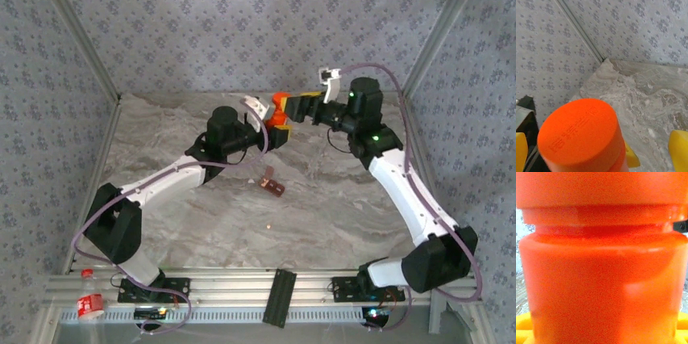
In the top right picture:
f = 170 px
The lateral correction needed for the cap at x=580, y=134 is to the left.
